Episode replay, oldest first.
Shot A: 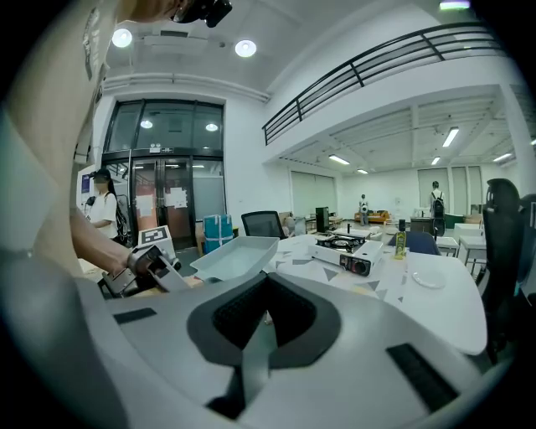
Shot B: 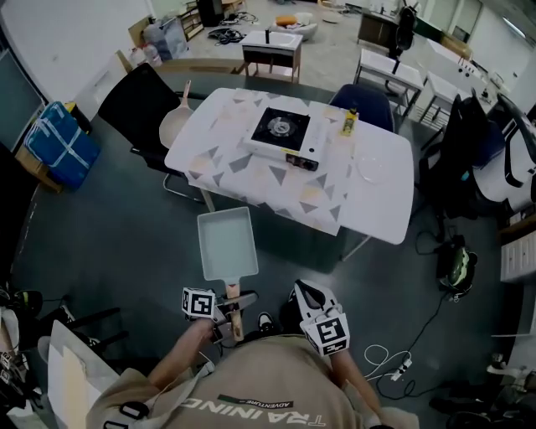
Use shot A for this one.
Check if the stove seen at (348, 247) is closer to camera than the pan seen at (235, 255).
no
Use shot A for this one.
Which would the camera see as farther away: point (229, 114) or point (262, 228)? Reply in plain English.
Point (229, 114) is the farther one.
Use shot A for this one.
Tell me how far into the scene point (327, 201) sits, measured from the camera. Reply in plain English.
Depth: 5.91 m.
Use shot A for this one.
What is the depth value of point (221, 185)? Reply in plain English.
It's about 3.56 m away.
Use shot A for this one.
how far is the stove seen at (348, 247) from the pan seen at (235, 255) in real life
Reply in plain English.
Around 0.52 m, point to point.
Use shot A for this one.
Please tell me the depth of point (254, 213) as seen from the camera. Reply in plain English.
Maybe 1.50 m.
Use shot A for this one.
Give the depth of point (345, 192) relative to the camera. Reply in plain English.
Approximately 6.02 m.
